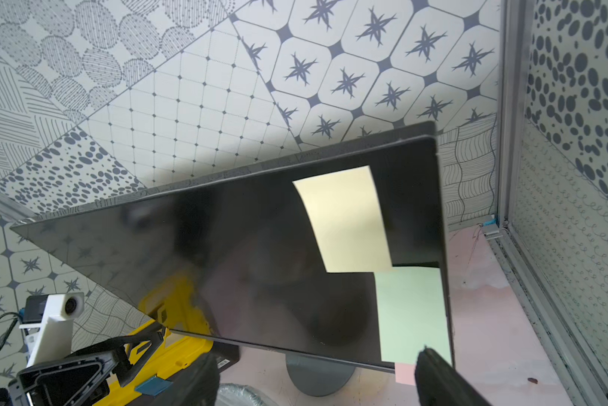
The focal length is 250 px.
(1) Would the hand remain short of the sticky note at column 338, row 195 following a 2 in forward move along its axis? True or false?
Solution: True
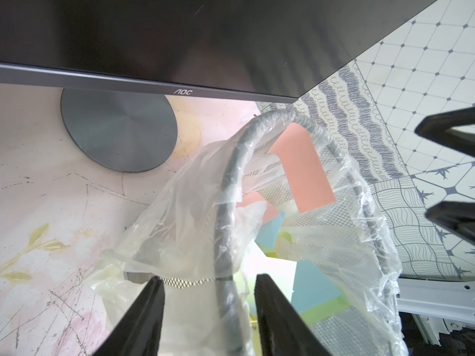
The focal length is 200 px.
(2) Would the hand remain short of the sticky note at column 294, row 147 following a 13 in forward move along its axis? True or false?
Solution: False
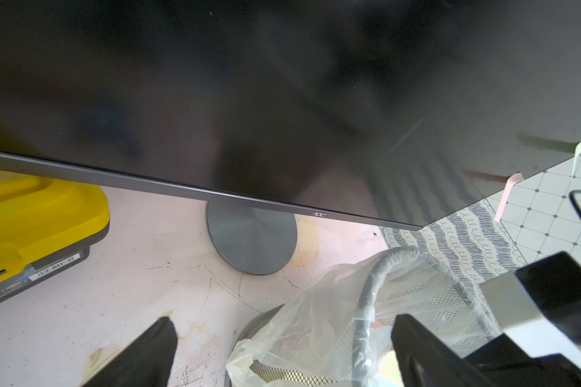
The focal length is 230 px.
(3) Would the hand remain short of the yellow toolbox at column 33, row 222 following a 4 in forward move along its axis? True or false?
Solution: False
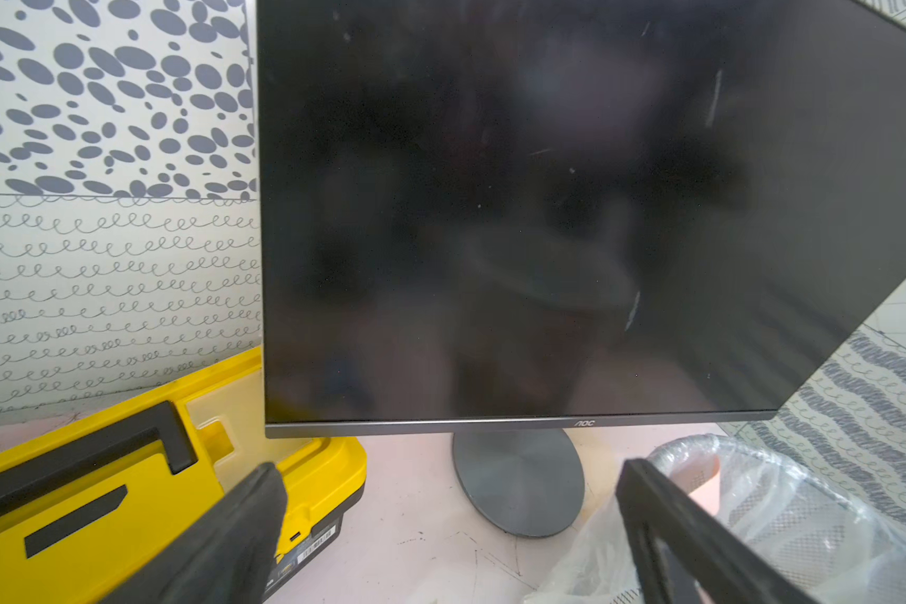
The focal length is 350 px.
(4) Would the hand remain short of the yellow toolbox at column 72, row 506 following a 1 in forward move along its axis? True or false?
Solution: True
